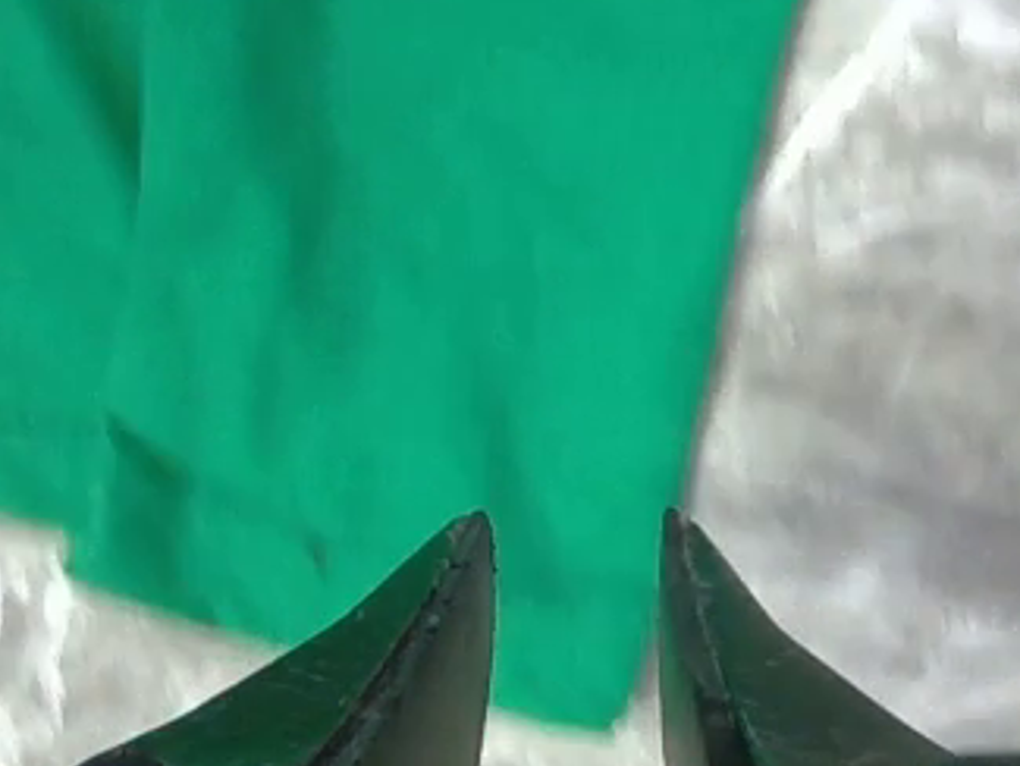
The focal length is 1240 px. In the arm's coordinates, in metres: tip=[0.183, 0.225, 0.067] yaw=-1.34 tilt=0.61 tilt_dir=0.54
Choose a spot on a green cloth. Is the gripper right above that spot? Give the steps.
Green cloth: pixel (189, 89)
Going straight down, the gripper lands at: (658, 413)
Error right in the image ≈ -0.075 m
Error up in the image ≈ 0.051 m
Image right, in the arm's axes = (cos(yaw), sin(yaw)) = (cos(-1.34), sin(-1.34)) = (0.229, -0.973)
Image up, in the arm's axes = (-sin(yaw), cos(yaw)) = (0.973, 0.229)
Move = error right × image right + error up × image up = -0.075 × (0.229, -0.973) + 0.051 × (0.973, 0.229) = (0.032, 0.085) m
Target = tip + move = (0.183, 0.225) + (0.032, 0.085) = (0.215, 0.310) m
Length of the move = √(0.032² + 0.085²) = 0.091 m
Lined up (within 0.02 m)? 0.091 ≥ 0.02, so no
